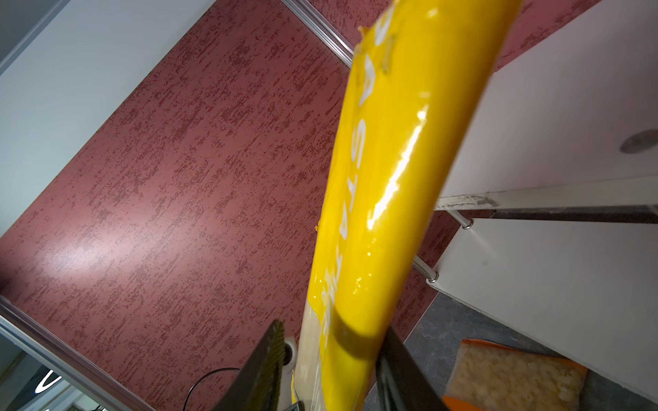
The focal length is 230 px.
Camera distance of the surface at 552,78 (millimetres)? The camera is 181 millimeters from the surface at 552,78.
Give me the depth of the surface at 460,350. (in millimetres) I'd say 436 millimeters.
How far is the surface at 552,78 from the surface at 132,27 (millimetres)? About 867 millimeters apart.
